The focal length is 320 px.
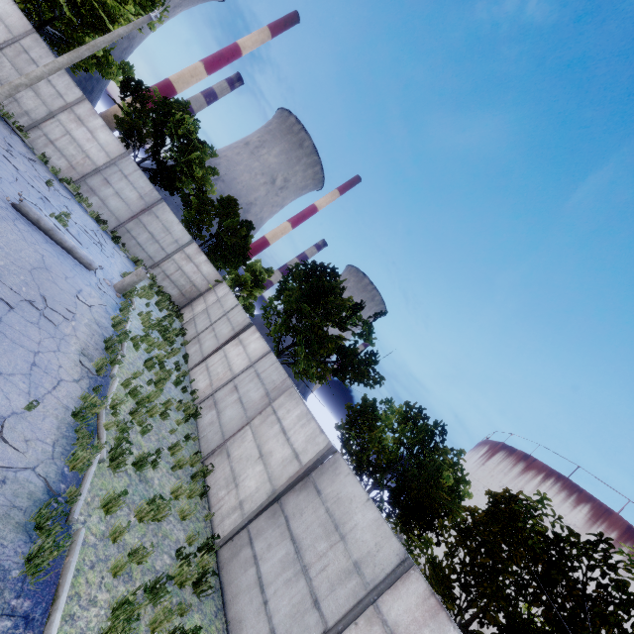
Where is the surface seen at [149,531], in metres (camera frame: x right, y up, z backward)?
(-3.25, -4.16, -6.14)

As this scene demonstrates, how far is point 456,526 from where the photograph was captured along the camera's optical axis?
289 inches

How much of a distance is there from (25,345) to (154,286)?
13822 millimetres

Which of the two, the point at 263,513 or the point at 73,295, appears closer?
the point at 263,513

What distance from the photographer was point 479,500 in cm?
6088

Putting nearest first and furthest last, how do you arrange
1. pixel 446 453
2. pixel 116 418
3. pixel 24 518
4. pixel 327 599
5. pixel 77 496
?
1. pixel 24 518
2. pixel 77 496
3. pixel 327 599
4. pixel 116 418
5. pixel 446 453

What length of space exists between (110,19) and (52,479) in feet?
79.7

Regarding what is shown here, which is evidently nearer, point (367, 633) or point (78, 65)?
point (367, 633)

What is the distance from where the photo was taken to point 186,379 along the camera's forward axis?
14.0 metres

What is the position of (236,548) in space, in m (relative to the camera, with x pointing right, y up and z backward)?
(-1.88, -5.40, -7.39)

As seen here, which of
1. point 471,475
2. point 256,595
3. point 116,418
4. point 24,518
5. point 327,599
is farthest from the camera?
point 471,475

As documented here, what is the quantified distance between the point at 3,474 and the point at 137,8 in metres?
24.0

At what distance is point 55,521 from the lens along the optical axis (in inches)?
183

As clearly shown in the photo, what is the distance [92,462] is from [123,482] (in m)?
1.07

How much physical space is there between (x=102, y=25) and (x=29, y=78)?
7.20 meters

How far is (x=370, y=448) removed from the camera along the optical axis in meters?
13.2

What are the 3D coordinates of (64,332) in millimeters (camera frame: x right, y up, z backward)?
(-6406, -390, -8055)

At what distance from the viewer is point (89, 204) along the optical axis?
707 inches

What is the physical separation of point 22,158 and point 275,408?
1571cm

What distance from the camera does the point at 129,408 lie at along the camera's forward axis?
838cm

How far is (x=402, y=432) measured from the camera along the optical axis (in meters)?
13.9

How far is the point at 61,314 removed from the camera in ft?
27.6

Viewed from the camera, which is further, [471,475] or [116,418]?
[471,475]
